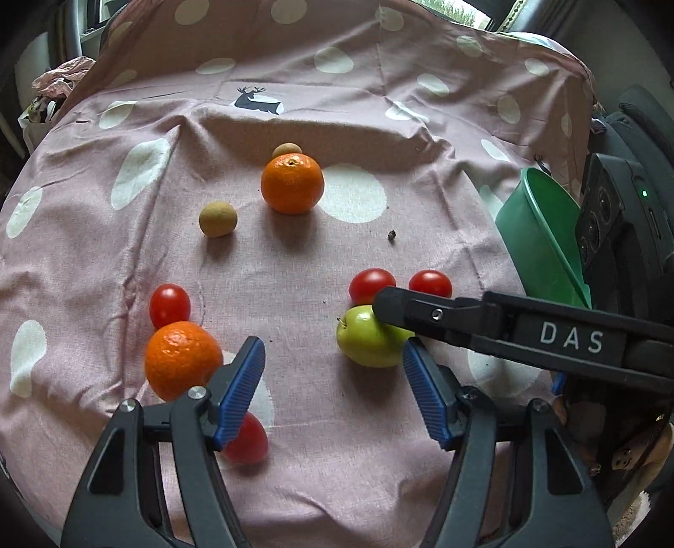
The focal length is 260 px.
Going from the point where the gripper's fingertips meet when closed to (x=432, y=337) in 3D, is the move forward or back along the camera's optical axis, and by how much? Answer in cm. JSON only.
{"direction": "back", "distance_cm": 2.5}

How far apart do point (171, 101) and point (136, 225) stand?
0.194 metres

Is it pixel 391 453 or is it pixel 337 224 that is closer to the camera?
pixel 391 453

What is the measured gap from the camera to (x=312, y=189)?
0.166 meters

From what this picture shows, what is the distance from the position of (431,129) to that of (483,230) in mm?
183

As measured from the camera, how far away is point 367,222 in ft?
0.667

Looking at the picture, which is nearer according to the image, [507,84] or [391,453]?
[391,453]

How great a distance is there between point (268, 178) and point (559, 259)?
0.210 meters

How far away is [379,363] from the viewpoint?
130 mm

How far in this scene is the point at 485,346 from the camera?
61 millimetres

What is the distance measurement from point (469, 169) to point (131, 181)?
0.317 m

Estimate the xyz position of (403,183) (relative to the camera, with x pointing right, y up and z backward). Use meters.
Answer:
(0.065, 0.091, -0.236)

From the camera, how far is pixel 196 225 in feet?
0.540

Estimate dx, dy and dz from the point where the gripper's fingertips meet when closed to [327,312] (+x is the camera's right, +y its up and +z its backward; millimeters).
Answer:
(-6, 12, -30)

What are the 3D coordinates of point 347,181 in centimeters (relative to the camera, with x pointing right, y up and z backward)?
(0.9, 8.4, -22.1)

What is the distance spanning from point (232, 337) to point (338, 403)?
7.2 centimetres

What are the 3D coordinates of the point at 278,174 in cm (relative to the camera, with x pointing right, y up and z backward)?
(-3.9, 6.6, -15.7)

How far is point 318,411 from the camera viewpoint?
0.427 feet

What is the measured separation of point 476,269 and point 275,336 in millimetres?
156

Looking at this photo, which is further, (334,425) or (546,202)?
(546,202)

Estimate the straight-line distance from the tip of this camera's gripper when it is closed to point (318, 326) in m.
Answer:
0.027

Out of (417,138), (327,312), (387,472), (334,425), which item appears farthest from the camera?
(417,138)

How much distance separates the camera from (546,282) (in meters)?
0.148

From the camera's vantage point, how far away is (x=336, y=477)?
0.340 feet

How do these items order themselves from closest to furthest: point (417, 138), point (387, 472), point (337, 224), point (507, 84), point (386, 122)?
1. point (387, 472)
2. point (337, 224)
3. point (417, 138)
4. point (386, 122)
5. point (507, 84)

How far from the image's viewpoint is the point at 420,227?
212 millimetres

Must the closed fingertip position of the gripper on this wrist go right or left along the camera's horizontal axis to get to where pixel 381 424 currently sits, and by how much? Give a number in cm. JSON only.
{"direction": "right", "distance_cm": 2.6}
